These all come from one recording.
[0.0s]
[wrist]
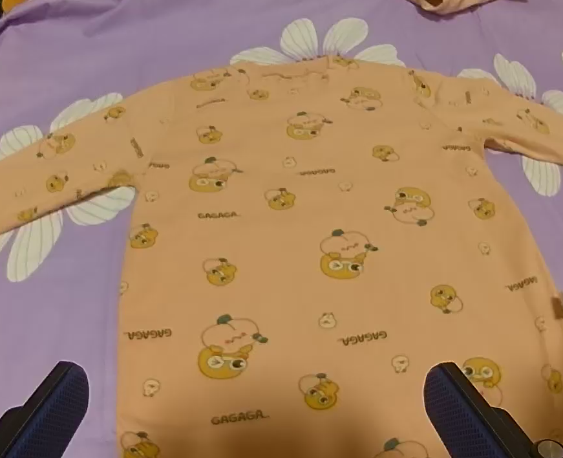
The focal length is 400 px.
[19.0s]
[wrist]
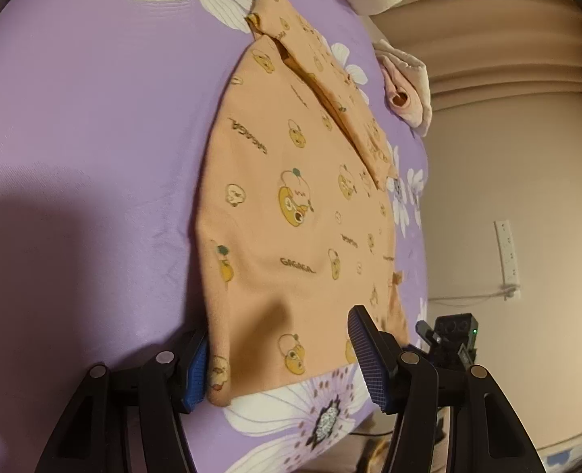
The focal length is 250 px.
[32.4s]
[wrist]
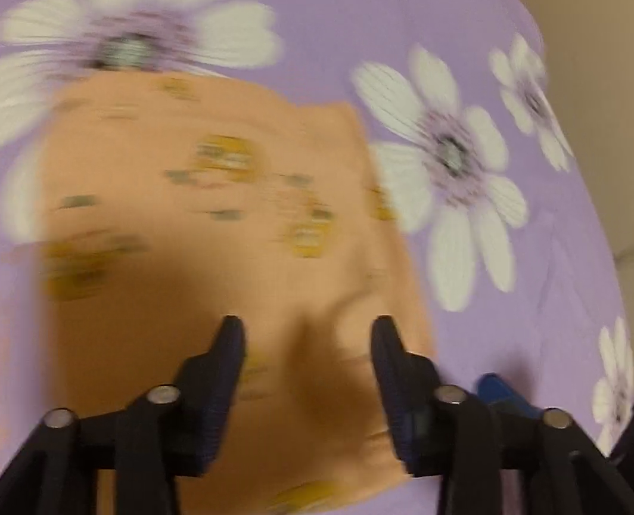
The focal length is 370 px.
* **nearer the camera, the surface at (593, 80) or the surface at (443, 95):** the surface at (443, 95)
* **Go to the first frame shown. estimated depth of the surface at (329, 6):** 525 millimetres
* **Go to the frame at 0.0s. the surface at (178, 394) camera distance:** 236 millimetres
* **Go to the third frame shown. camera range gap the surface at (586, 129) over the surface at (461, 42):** 367 millimetres
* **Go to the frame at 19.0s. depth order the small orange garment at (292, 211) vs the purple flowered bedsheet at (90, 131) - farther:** the small orange garment
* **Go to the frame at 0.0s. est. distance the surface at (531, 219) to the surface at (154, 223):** 344 millimetres
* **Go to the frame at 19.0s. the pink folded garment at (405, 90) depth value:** 517 millimetres
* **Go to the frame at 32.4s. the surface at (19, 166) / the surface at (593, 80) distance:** 1147 millimetres
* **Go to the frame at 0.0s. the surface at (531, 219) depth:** 332 millimetres
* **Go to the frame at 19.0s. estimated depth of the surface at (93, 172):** 69 millimetres
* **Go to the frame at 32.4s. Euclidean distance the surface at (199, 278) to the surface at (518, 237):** 309 millimetres
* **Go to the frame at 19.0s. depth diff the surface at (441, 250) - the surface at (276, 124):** 941 millimetres
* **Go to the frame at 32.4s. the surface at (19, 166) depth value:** 150 millimetres
